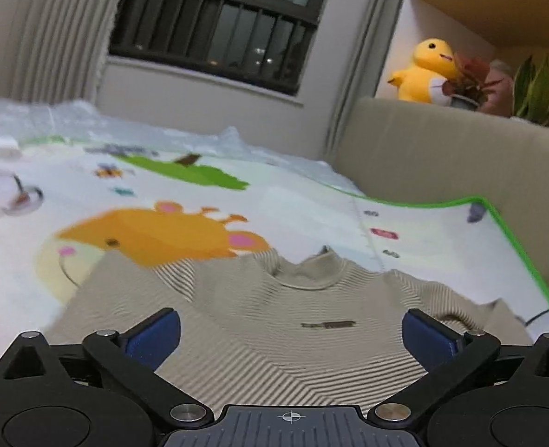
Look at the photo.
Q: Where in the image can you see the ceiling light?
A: No ceiling light in view, so I can't say.
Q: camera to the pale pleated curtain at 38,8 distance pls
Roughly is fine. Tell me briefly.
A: Looks like 148 cm.
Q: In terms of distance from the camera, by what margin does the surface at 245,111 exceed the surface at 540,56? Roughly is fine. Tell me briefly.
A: 106 cm, approximately.
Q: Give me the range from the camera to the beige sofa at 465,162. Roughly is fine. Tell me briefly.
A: 70 cm, roughly.
